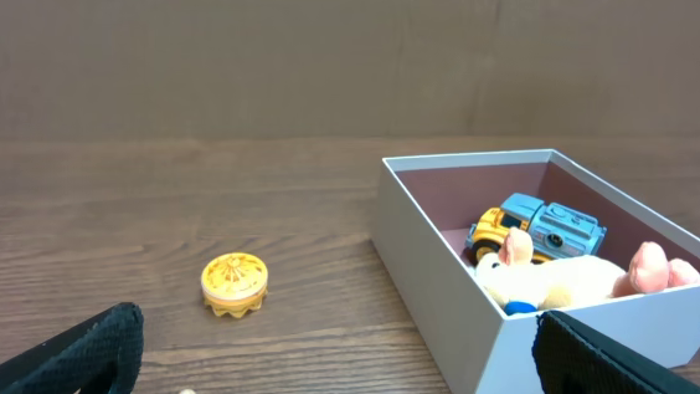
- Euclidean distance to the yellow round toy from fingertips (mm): 240
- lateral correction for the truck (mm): right by 187
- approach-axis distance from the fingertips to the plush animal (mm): 157
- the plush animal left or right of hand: right
